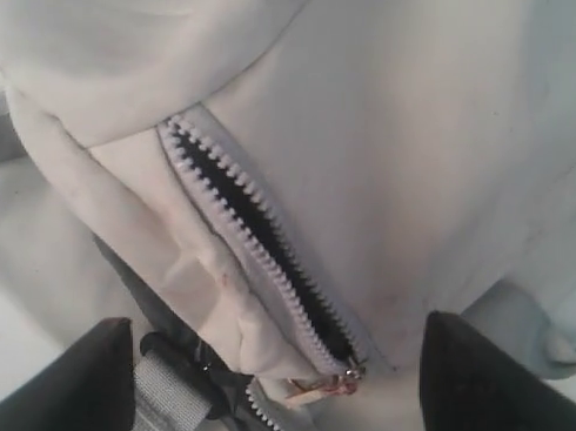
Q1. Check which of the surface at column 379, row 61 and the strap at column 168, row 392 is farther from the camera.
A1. That's the strap at column 168, row 392.

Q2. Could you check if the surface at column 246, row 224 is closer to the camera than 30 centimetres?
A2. yes

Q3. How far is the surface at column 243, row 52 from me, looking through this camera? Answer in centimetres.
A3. Roughly 15.7 centimetres from the viewpoint.

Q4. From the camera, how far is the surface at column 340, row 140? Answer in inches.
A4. Roughly 7.4 inches.

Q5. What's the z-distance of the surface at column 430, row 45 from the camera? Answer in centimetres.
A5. It's roughly 21.1 centimetres from the lens.

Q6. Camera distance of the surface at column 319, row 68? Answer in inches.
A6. Its depth is about 7.1 inches.

